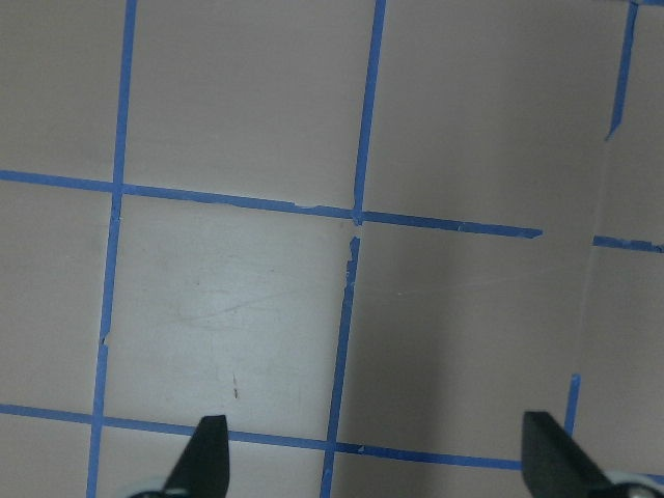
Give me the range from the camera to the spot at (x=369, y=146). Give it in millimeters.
472 mm
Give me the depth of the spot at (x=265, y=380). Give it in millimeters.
489 mm
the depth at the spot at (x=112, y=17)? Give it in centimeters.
46.4 cm
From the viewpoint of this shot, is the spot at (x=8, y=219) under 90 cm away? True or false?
true
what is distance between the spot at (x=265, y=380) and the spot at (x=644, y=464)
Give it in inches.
15.8 in
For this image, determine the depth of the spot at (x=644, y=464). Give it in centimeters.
49.5 cm
